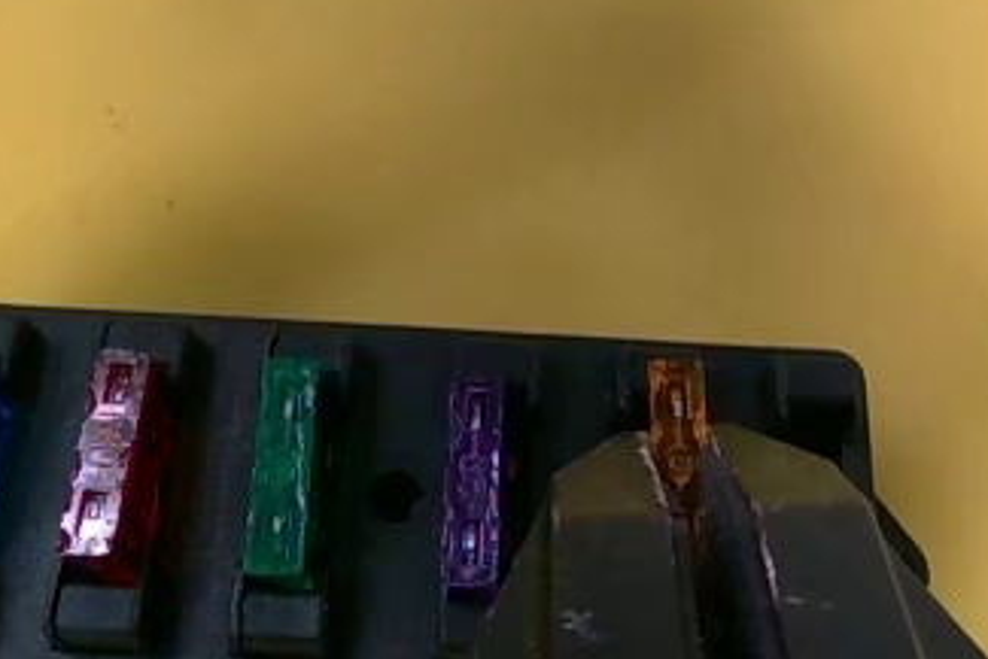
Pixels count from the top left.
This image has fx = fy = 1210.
longest side of the red fuse at x=107, y=523 ... 21mm.
